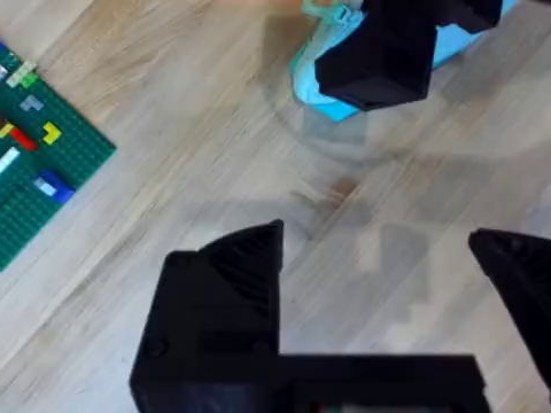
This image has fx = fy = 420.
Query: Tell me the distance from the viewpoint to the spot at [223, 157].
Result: 405 millimeters
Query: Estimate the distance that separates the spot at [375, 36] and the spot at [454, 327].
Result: 283 millimeters
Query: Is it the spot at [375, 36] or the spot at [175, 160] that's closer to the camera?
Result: the spot at [375, 36]
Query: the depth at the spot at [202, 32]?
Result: 420 millimeters
